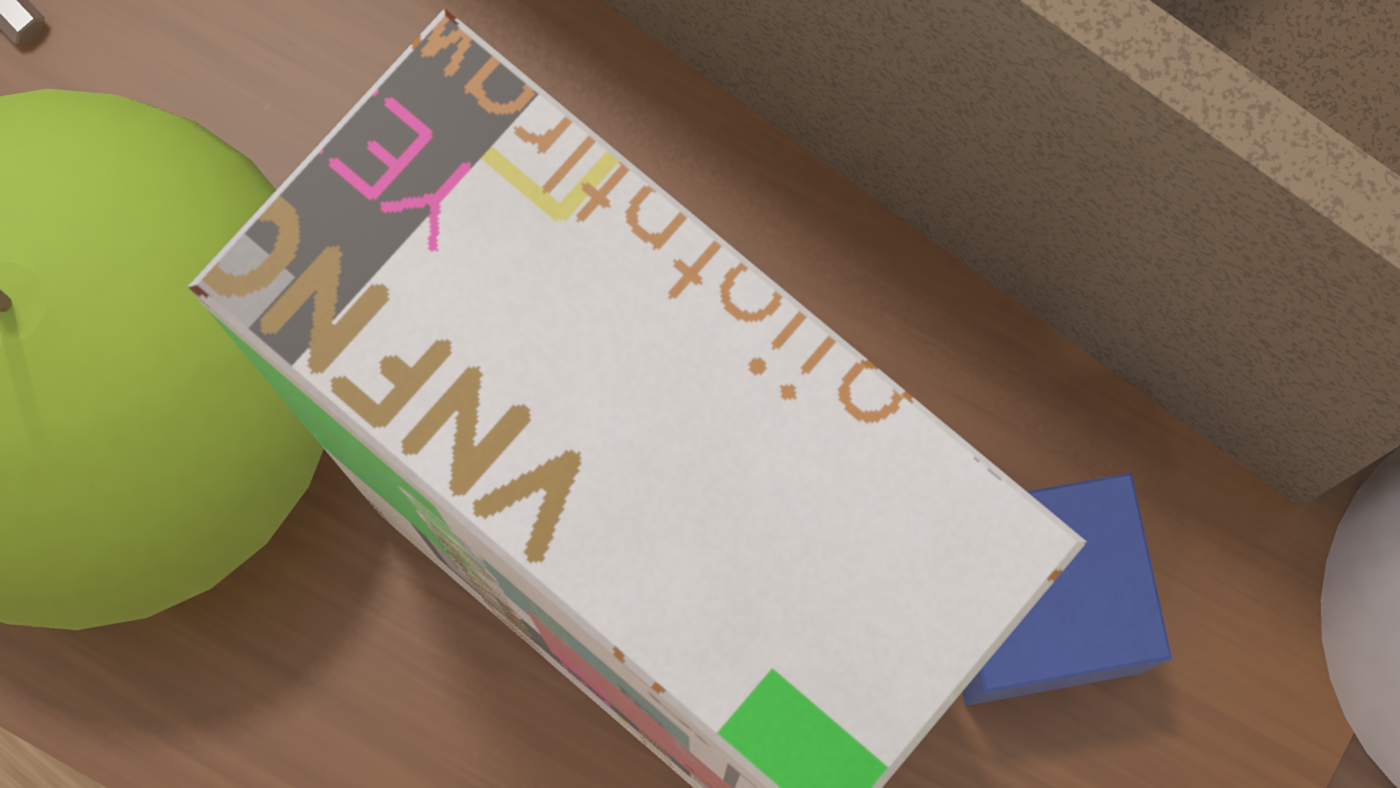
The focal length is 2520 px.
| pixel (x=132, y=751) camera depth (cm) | 42 |
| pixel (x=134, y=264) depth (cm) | 36 |
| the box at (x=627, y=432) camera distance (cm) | 26 |
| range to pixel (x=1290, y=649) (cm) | 42 |
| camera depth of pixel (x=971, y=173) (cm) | 39 |
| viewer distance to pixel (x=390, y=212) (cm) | 26 |
